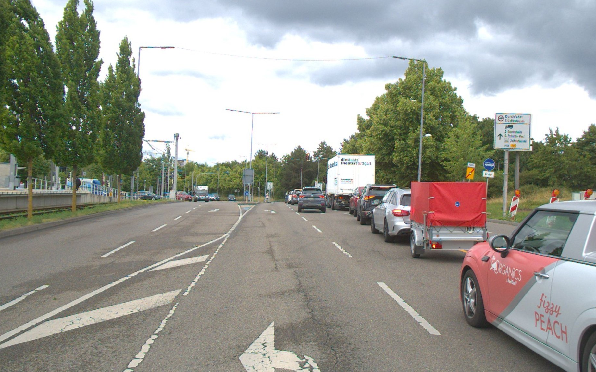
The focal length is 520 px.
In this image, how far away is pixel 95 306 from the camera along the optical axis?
21.3ft

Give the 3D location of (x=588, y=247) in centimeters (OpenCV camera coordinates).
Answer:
(221, 45, 399)

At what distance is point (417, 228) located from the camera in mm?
11531

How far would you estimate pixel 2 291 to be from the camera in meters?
7.24

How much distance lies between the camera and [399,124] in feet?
144

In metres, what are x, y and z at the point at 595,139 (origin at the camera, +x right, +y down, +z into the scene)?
(41.68, -6.18, 73.31)

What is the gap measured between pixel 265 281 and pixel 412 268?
3.15 metres

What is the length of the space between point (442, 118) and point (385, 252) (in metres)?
34.1

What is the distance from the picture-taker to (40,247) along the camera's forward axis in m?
12.2

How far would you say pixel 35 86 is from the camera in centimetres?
1901

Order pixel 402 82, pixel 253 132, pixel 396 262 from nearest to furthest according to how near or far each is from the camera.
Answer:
pixel 396 262 < pixel 402 82 < pixel 253 132

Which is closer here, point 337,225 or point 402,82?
point 337,225

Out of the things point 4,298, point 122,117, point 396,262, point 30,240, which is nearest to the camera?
point 4,298

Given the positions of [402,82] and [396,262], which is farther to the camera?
[402,82]

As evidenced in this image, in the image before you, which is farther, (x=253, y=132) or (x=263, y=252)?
(x=253, y=132)

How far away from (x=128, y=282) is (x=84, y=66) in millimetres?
19278

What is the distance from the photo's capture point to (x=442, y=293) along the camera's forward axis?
760 cm

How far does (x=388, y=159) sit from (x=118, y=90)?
22819mm

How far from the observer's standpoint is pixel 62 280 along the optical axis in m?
8.18

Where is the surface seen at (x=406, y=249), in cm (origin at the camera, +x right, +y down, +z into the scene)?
(264, 146, 1271)

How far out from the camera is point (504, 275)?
16.8 ft

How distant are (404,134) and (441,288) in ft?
123

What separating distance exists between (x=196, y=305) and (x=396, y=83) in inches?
1712
